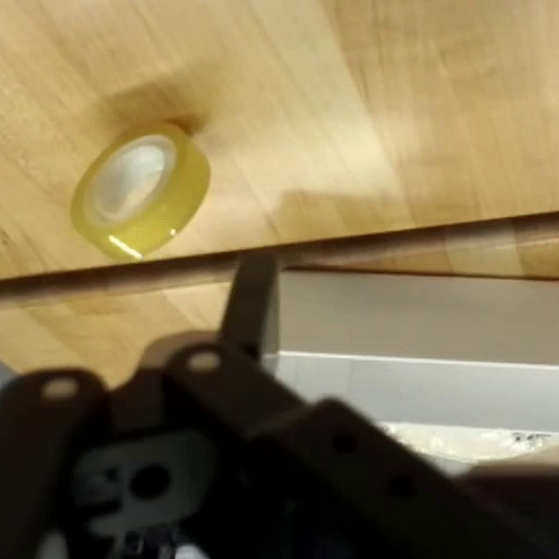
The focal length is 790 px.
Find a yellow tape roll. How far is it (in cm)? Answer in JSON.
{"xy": [142, 188], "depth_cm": 25.2}
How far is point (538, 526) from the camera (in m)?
0.09
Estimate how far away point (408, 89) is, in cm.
24.1
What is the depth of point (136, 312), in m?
0.37
